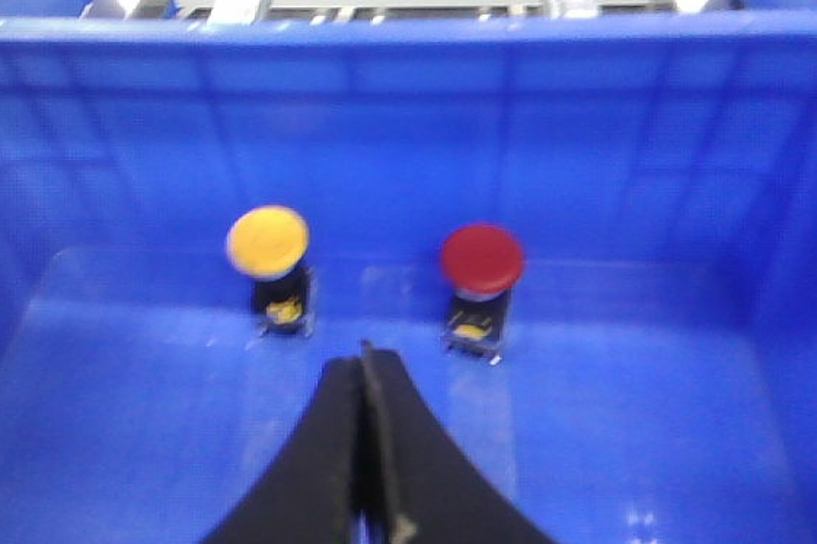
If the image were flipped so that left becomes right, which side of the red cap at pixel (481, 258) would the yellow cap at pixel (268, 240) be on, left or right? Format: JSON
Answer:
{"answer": "right"}
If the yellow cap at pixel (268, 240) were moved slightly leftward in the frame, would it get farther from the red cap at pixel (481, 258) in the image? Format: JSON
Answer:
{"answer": "yes"}
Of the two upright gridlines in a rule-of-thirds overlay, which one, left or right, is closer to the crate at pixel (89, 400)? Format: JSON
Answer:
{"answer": "left"}
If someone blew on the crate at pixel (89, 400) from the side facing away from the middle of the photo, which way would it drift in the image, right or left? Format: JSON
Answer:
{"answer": "right"}
